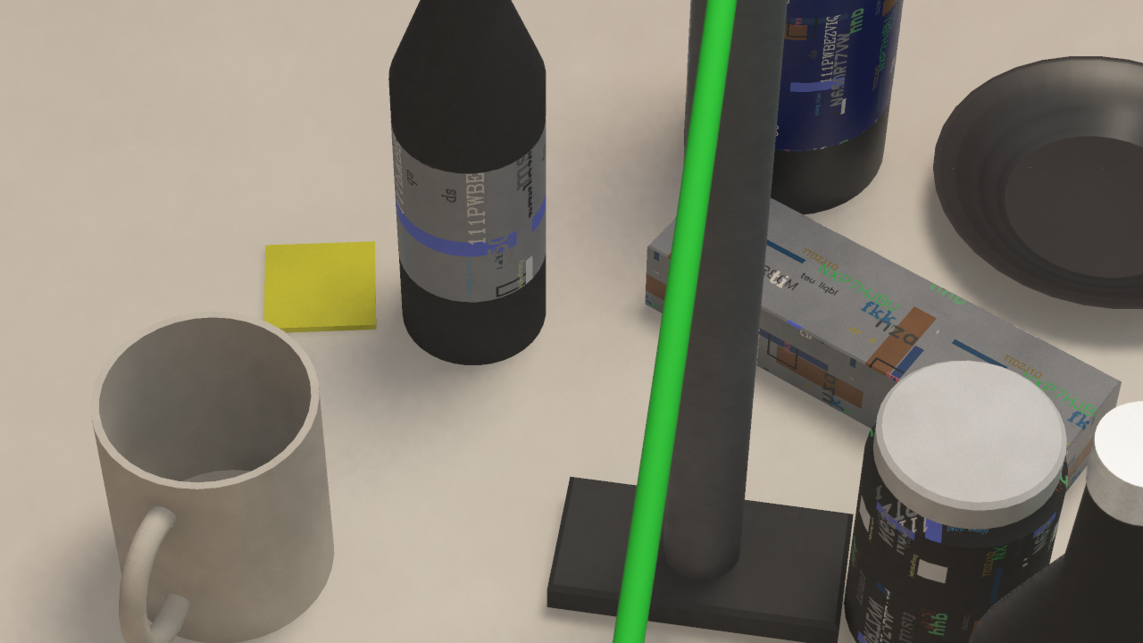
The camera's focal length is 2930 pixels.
Q: Say the depth of the mug @ 205,430.
A: 1.14m.
Q: Could you tell me how far apart the mug @ 205,430 and the tile @ 321,287 really are?
A: 0.11m.
Q: Depth-wise, which is further back, the tile @ 321,287 or the spot at 901,413?
A: The tile @ 321,287.
